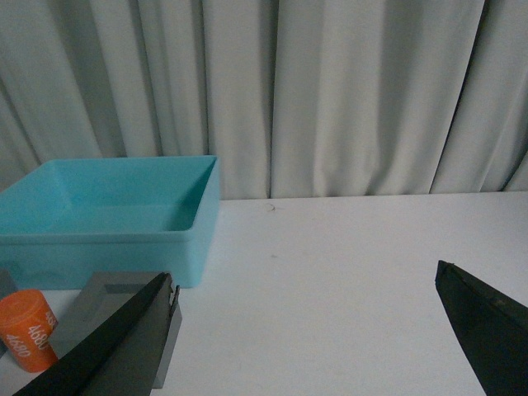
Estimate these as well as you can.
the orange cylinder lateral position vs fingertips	Left by 24.3 centimetres.
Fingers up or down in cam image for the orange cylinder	Down.
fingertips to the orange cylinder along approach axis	14.4 centimetres.
